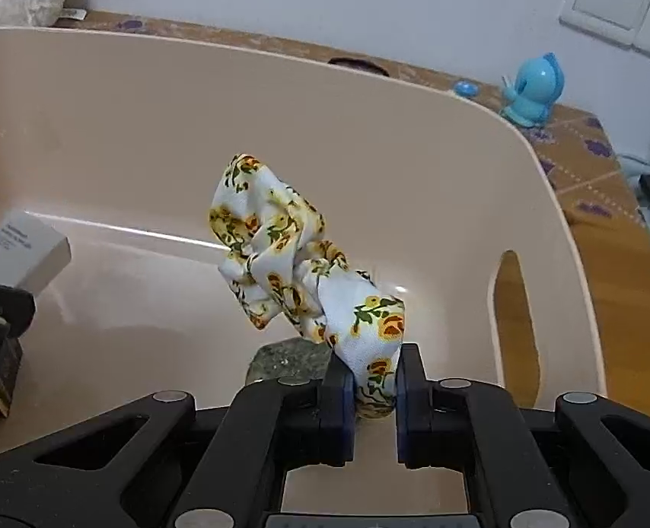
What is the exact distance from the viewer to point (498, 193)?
24.2cm

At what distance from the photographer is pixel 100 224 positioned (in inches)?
12.23

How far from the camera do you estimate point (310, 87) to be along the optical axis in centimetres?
25.1

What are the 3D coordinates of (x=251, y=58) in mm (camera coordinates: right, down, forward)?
(-35, -93, 246)

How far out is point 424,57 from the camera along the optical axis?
545 millimetres

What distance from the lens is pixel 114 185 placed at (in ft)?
0.978

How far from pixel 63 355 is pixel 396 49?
1.443 ft

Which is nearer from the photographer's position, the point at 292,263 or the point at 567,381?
the point at 292,263

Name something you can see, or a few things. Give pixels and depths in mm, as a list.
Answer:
- beige plastic basin [151,89]: 259 mm
- floral scrunchie [296,271]: 129 mm

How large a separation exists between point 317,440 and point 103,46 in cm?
22.9

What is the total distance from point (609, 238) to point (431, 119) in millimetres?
219

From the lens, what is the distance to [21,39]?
24.2cm

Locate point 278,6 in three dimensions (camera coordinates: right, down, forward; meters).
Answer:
(-0.051, -0.256, 0.528)

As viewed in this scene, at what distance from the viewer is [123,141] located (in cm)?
27.9

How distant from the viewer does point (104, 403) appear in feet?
0.774

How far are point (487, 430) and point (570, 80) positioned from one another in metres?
0.555

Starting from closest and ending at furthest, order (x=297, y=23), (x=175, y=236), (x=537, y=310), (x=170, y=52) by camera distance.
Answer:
(x=537, y=310) < (x=170, y=52) < (x=175, y=236) < (x=297, y=23)

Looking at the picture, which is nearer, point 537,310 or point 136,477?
point 136,477
